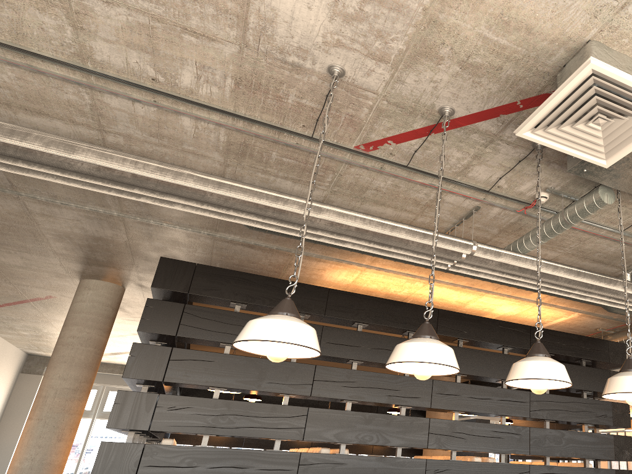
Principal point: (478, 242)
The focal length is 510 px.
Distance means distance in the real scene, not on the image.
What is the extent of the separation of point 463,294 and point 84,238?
4.04 metres

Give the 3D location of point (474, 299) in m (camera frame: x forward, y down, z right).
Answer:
(6.52, 0.72, -0.05)

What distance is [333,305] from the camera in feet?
17.0

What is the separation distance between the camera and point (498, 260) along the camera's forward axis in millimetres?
4213

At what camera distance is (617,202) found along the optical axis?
4054 mm

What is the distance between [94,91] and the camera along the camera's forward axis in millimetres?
3080

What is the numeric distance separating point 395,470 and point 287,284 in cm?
208

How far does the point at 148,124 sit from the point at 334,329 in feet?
8.17

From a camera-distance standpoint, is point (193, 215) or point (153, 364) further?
point (193, 215)

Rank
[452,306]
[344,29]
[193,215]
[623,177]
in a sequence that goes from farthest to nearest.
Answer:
[452,306] → [193,215] → [623,177] → [344,29]

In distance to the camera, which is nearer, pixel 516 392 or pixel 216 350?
pixel 516 392

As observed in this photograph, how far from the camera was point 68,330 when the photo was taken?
20.3 feet

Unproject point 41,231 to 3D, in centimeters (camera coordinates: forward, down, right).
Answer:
(510, -11, -434)

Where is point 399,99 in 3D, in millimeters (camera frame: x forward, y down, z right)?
(3020, -842, -472)

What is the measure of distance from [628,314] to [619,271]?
90.2 inches

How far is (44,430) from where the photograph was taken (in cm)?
576

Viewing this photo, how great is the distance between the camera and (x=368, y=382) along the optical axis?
5.08 m

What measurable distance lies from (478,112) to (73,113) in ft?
8.54

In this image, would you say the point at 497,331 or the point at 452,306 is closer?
the point at 497,331

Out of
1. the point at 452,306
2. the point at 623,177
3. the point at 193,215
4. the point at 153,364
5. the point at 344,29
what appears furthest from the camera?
the point at 452,306

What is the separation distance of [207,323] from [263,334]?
9.86 ft

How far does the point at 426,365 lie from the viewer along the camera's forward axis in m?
2.43

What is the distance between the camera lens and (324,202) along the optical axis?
426 cm
